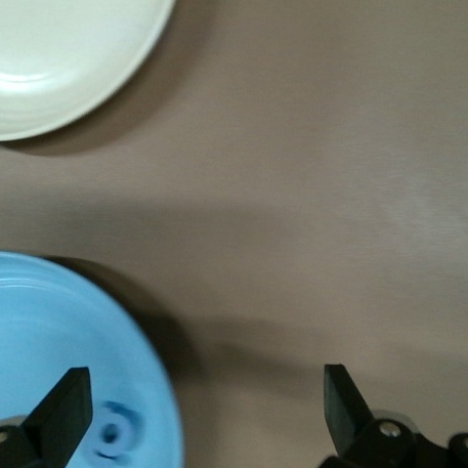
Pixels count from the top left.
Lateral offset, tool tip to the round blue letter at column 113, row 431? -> It's 0.055 meters to the left.
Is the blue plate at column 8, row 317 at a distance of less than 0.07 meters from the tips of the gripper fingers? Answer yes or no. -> no
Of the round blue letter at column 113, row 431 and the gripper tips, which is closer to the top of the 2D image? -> The gripper tips are nearer the top of the 2D image than the round blue letter at column 113, row 431.
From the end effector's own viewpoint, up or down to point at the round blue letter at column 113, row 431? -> Head down to aim at the round blue letter at column 113, row 431.
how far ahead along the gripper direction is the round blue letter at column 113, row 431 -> 0.045 meters more.
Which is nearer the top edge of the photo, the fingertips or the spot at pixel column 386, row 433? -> The fingertips are closer to the top edge than the spot at pixel column 386, row 433.
